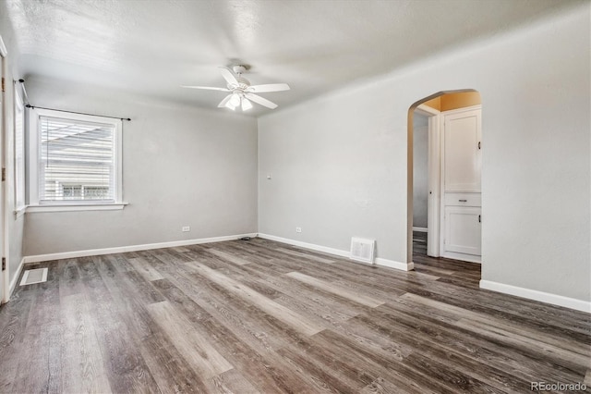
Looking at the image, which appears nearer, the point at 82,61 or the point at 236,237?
the point at 82,61

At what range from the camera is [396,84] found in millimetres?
3973

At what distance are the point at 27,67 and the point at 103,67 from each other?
1.04 meters

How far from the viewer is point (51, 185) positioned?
438 centimetres

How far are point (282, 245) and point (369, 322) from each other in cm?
336

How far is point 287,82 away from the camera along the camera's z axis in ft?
14.0

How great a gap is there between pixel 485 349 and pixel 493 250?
1.52 meters

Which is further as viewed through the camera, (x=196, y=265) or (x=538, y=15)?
(x=196, y=265)

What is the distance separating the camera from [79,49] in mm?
3281

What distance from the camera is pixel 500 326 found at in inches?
88.9

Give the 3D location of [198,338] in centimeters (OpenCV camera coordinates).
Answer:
(-71, 103, 209)

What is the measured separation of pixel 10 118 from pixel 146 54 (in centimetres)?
153

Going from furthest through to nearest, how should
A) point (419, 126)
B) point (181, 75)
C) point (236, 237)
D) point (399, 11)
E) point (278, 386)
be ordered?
point (419, 126) → point (236, 237) → point (181, 75) → point (399, 11) → point (278, 386)

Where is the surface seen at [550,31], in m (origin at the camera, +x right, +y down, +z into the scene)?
(2.44, -1.57, 2.72)

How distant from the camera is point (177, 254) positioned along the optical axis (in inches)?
188

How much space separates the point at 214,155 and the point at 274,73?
2.63 metres

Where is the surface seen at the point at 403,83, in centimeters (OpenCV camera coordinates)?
(147, -155, 390)

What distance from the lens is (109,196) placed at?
4867mm

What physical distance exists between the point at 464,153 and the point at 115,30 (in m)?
4.84

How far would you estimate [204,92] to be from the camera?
4.81 m

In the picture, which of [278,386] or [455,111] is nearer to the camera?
[278,386]

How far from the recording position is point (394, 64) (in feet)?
11.8

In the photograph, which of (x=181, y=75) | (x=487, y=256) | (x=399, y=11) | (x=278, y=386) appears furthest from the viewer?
(x=181, y=75)
